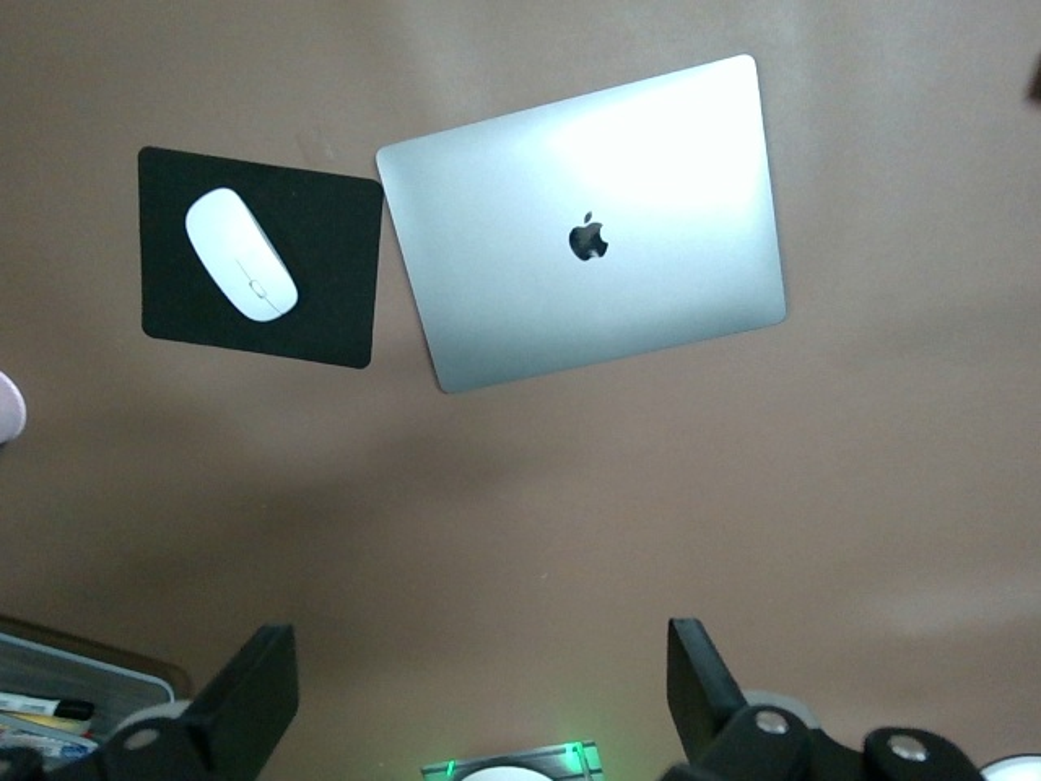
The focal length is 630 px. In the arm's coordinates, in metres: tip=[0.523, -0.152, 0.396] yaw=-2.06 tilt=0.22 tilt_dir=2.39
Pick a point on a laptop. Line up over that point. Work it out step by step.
Laptop: pixel (591, 228)
Spot straight below the gripper: (539, 331)
Offset right in the image ≈ 0.043 m
Offset up in the image ≈ 0.085 m
Image right, in the arm's axes = (cos(yaw), sin(yaw)) = (cos(-2.06), sin(-2.06)) = (-0.470, -0.883)
Image up, in the arm's axes = (-sin(yaw), cos(yaw)) = (0.883, -0.470)
Move = offset right × image right + offset up × image up = 0.043 × (-0.470, -0.883) + 0.085 × (0.883, -0.470) = (0.055, -0.078) m
New position = tip + move = (0.523, -0.152) + (0.055, -0.078) = (0.578, -0.230) m
Length of the move = √(0.055² + (-0.078)²) = 0.095 m
Lined up to begin with (within 0.02 m)? 0.095 ≥ 0.02, so no
